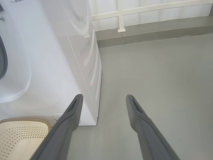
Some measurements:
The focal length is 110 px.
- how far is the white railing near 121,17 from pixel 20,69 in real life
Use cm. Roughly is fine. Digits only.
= 86
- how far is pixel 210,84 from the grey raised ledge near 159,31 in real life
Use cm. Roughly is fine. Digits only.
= 55
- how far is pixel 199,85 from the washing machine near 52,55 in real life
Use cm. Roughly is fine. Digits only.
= 65
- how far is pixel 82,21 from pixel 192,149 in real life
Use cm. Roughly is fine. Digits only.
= 57
